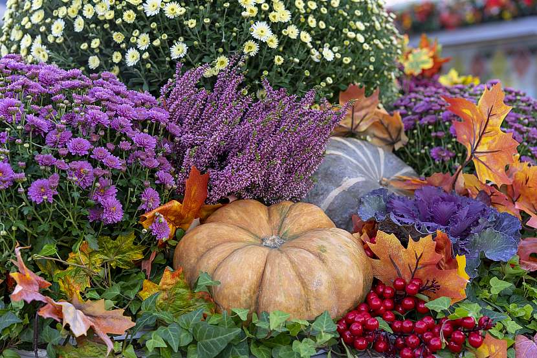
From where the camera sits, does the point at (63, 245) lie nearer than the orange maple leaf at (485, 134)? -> Yes
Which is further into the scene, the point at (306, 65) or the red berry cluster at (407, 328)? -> point at (306, 65)
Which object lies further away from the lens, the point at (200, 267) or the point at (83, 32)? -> point at (83, 32)
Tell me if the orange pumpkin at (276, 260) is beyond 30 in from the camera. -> Yes
